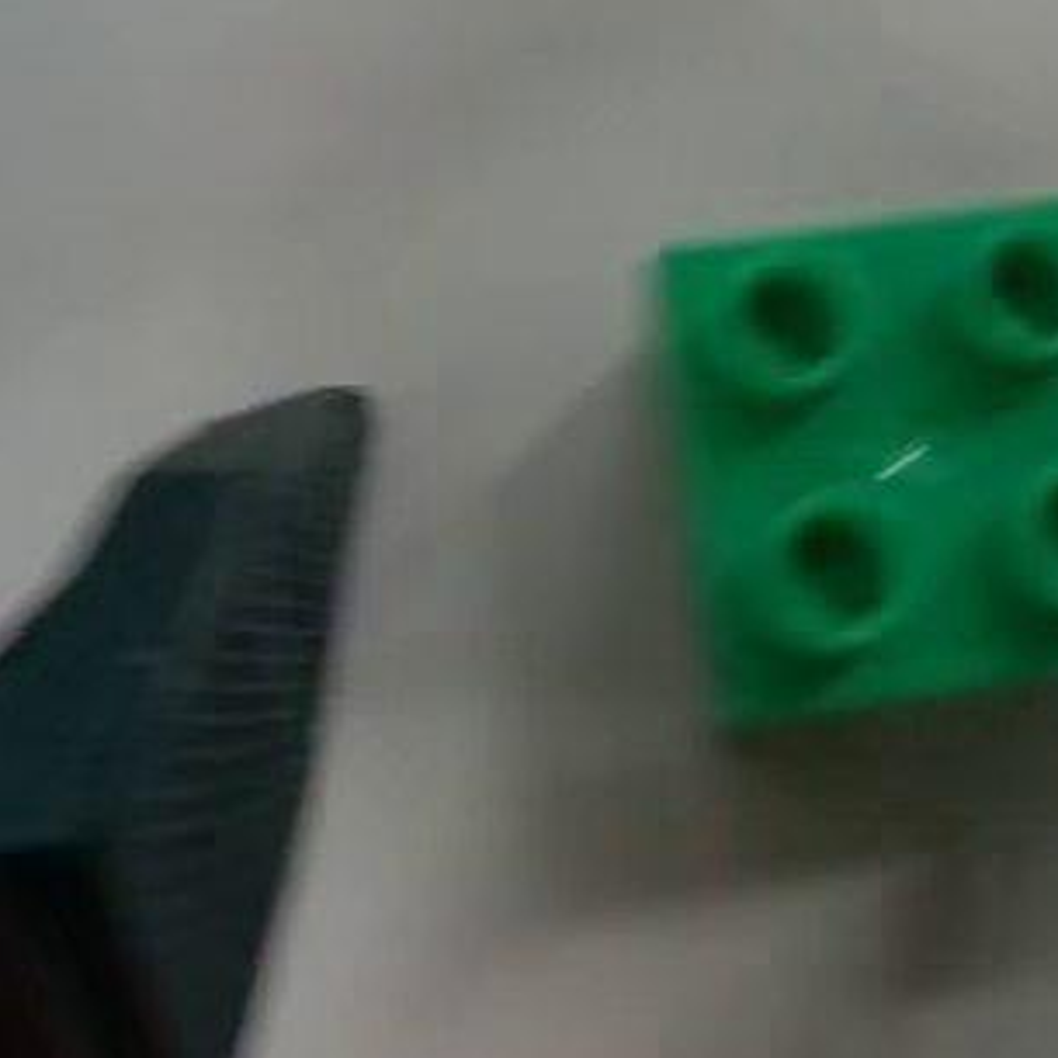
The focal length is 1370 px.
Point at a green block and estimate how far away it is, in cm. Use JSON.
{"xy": [931, 476], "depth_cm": 9.2}
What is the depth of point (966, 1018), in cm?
10.0
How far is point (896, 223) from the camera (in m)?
0.097
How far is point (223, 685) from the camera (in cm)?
6.9
